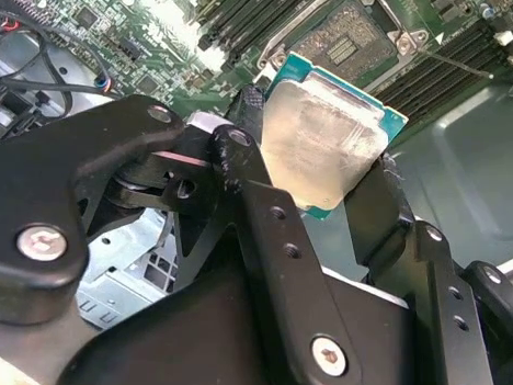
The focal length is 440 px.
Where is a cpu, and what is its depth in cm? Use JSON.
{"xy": [319, 144], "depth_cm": 14.3}
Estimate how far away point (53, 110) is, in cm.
34.6
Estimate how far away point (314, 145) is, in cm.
14.4
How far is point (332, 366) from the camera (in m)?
0.06
